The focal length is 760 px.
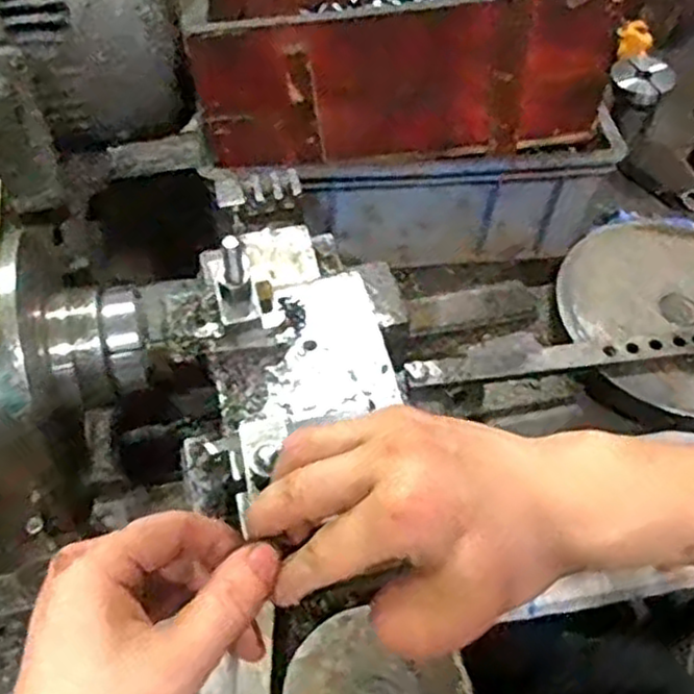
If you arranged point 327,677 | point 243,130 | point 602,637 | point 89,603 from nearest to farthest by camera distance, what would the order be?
1. point 89,603
2. point 327,677
3. point 602,637
4. point 243,130

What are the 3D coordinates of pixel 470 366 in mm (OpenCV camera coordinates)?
(90, 13, 559)

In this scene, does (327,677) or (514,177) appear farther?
(514,177)

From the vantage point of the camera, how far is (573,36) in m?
0.655

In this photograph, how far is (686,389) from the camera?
1.874 feet

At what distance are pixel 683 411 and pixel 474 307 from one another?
6.87 inches

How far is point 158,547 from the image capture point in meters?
0.287

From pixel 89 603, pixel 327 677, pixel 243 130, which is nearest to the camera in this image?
pixel 89 603

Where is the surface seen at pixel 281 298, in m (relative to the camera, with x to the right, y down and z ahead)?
(-0.046, -0.034, 0.533)

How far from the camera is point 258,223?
63.6 cm

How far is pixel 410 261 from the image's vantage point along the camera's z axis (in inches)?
31.80

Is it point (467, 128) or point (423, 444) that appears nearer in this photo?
point (423, 444)

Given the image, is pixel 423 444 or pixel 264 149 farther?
pixel 264 149

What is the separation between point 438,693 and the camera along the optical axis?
41.4 cm

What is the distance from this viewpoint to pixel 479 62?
0.645 metres

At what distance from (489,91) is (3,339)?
1.516 ft

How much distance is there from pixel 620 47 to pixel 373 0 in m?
0.359

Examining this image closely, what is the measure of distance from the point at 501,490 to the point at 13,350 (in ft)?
0.870

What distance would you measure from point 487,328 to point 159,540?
1.325 feet

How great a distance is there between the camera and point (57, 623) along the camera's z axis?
26.0 centimetres

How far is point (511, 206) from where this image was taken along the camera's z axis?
0.765 metres

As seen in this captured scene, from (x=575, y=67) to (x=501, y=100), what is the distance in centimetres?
7.3

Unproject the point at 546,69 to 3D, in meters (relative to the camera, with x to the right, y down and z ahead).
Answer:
(0.172, -0.240, 0.652)
